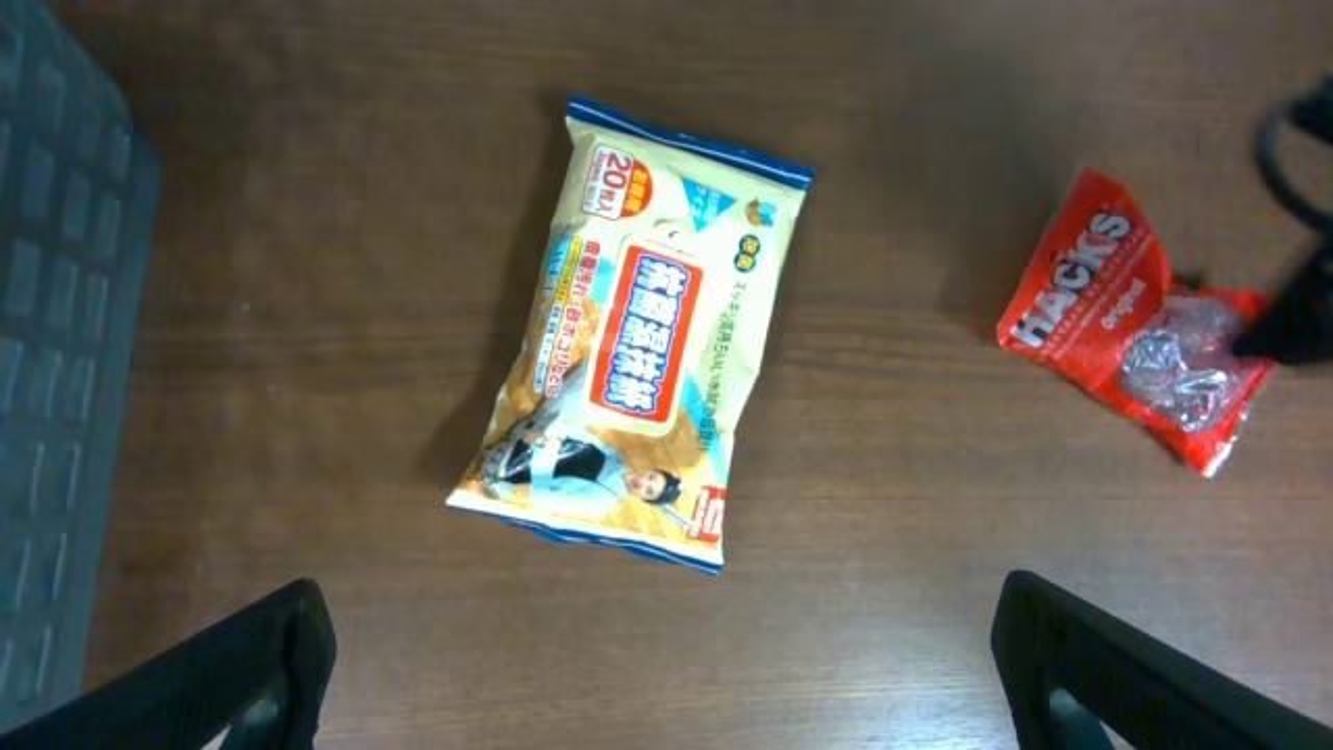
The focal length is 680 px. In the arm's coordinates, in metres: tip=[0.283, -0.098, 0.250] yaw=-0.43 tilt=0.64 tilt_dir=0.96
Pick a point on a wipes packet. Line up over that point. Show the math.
Wipes packet: pixel (598, 469)
Where the gripper would land: (602, 529)
Error right in the picture ≈ -0.003 m
Error up in the picture ≈ 0.027 m
Picture right, in the arm's axes = (cos(yaw), sin(yaw)) = (cos(-0.43), sin(-0.43)) = (0.909, -0.417)
Picture up, in the arm's axes = (-sin(yaw), cos(yaw)) = (0.417, 0.909)
Move = error right × picture right + error up × picture up = -0.003 × (0.909, -0.417) + 0.027 × (0.417, 0.909) = (0.009, 0.026) m
Goal = tip + move = (0.283, -0.098) + (0.009, 0.026) = (0.292, -0.072) m
Length of the move = √(0.009² + 0.026²) = 0.028 m
Already lined up (within 0.02 m)? 0.028 ≥ 0.02, so no
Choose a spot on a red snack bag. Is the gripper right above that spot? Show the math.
Red snack bag: pixel (1132, 334)
Where the gripper would land: (602, 529)
Error right in the picture ≈ 0.293 m
Error up in the picture ≈ 0.106 m
Picture right, in the arm's axes = (cos(yaw), sin(yaw)) = (cos(-0.43), sin(-0.43)) = (0.909, -0.417)
Picture up, in the arm's axes = (-sin(yaw), cos(yaw)) = (0.417, 0.909)
Move = error right × picture right + error up × picture up = 0.293 × (0.909, -0.417) + 0.106 × (0.417, 0.909) = (0.311, -0.026) m
Goal = tip + move = (0.283, -0.098) + (0.311, -0.026) = (0.594, -0.124) m
Length of the move = √(0.311² + (-0.026)²) = 0.312 m
Lined up (within 0.02 m)? 0.312 ≥ 0.02, so no
